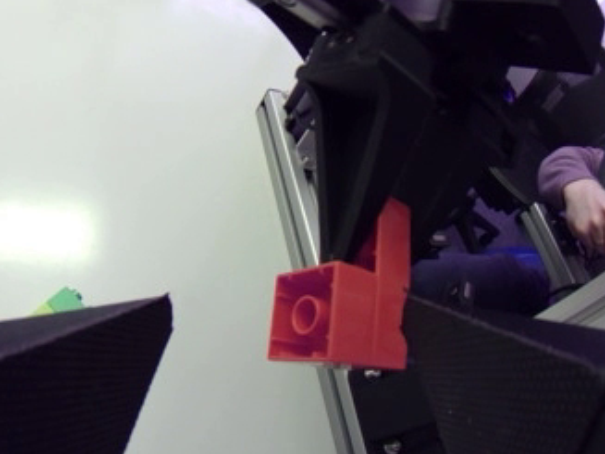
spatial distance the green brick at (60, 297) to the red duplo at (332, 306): 0.204 metres
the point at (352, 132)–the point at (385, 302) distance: 0.065 metres
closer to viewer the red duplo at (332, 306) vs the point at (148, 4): the red duplo at (332, 306)
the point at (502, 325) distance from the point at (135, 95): 0.434 metres
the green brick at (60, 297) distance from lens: 0.243 metres
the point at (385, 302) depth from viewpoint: 0.143 metres
